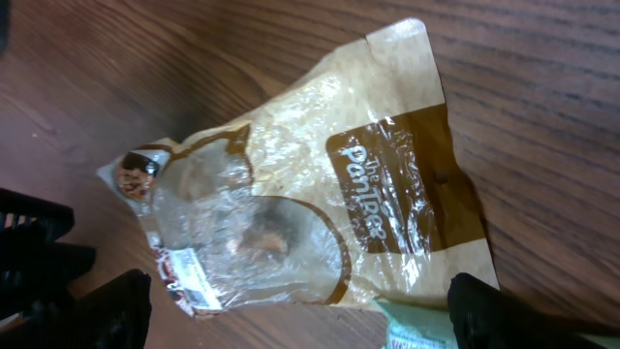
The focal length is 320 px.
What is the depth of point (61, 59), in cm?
31.2
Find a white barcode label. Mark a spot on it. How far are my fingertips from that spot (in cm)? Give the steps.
Where the fingertips would meet: pixel (306, 288), depth: about 9.5 cm
White barcode label: pixel (201, 295), depth: about 21.4 cm
Forward = object depth - fingertip depth = 21.4 - 9.5 = 11.9 cm
Right of the fingertips: about -7.2 cm
Down from the fingertips: about 4.9 cm
Distance = sqrt(forward^2 + right^2 + down^2) = sqrt(11.9^2 + (-7.2)^2 + 4.9^2) = 14.7 cm
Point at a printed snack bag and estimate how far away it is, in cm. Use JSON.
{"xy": [306, 206], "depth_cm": 18.1}
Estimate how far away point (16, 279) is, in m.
0.144
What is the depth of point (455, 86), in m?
0.149
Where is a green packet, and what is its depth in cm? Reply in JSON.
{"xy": [418, 325], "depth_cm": 15.7}
